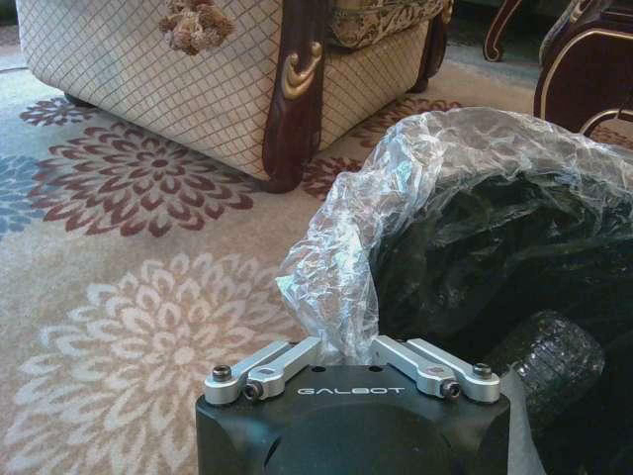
**The point at (x=562, y=64) or the point at (x=57, y=131): which one is farther away from the camera?
A. the point at (x=562, y=64)
B. the point at (x=57, y=131)**
B.

**The point at (x=33, y=38) or the point at (x=257, y=170): which one is farther away from the camera?
A. the point at (x=257, y=170)
B. the point at (x=33, y=38)**
B.

**The point at (x=149, y=454) or the point at (x=323, y=124): which one is farther away from the camera?
A. the point at (x=149, y=454)
B. the point at (x=323, y=124)**
B.

**So how far away from us is the point at (x=101, y=347) in this picture?
A. 0.587 m
B. 0.298 m
C. 1.158 m**
A.

**The point at (x=257, y=170) to the point at (x=57, y=131), how far?
A. 1.187 m
B. 0.661 m
C. 0.368 m
D. 2.133 m**
B.

